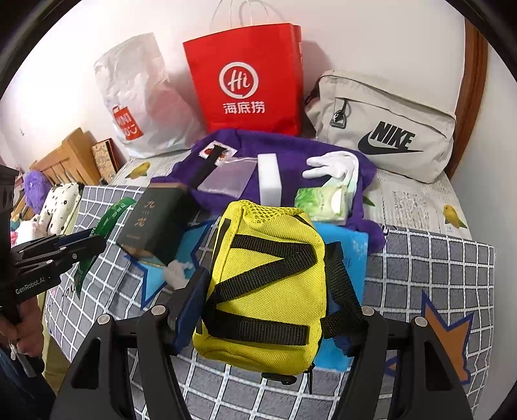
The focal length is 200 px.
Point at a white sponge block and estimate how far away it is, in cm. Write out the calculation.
Pixel: (270, 184)
Edge pixels: (259, 180), (280, 179)
Span in pixels = sqrt((280 - 259)**2 + (180 - 179)**2) = 21 px
Physical span ~ 3.1 cm
Depth = focal length * physical span / span in pixels = 200 * 3.1 / 21 = 29.5 cm
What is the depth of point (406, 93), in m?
0.26
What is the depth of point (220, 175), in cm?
36.5
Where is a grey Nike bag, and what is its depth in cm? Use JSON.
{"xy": [367, 114], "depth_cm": 30.1}
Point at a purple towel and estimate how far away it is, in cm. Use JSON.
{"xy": [293, 151], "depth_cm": 39.0}
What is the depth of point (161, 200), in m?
0.27
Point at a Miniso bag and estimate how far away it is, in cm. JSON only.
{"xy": [153, 120], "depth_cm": 35.5}
